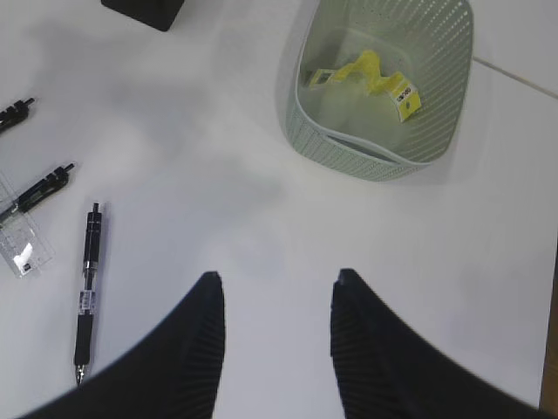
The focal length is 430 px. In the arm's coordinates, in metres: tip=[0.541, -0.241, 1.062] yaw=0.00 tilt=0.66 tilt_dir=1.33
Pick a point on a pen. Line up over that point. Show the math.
Pen: at (82, 355)
Where the gripper would land: (213, 285)
Error right in the image: about -0.102 m
Error up in the image: about -0.053 m
Image right, in the arm's axes = (cos(yaw), sin(yaw)) = (cos(0.00), sin(0.00)) = (1.000, 0.000)
Image up, in the arm's axes = (-sin(yaw), cos(yaw)) = (0.000, 1.000)
Move = error right * image right + error up * image up = -0.102 * (1.000, 0.000) + (-0.053) * (0.000, 1.000) = (-0.102, -0.053) m
Goal = tip + move = (0.541, -0.241) + (-0.102, -0.053) = (0.439, -0.294) m
Length of the move = sqrt((-0.102)^2 + (-0.053)^2) = 0.115 m
Lined up before the move (within 0.02 m)? 0.115 >= 0.02, so no
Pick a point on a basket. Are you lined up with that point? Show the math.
Basket: at (421, 38)
Where the gripper would land: (213, 285)
Error right in the image: about 0.223 m
Error up in the image: about 0.268 m
Image right, in the arm's axes = (cos(yaw), sin(yaw)) = (cos(0.00), sin(0.00)) = (1.000, 0.000)
Image up, in the arm's axes = (-sin(yaw), cos(yaw)) = (0.000, 1.000)
Move = error right * image right + error up * image up = 0.223 * (1.000, 0.000) + 0.268 * (0.000, 1.000) = (0.223, 0.268) m
Goal = tip + move = (0.541, -0.241) + (0.223, 0.268) = (0.764, 0.027) m
Length of the move = sqrt(0.223^2 + 0.268^2) = 0.349 m
Lined up (within 0.02 m)? 0.349 >= 0.02, so no
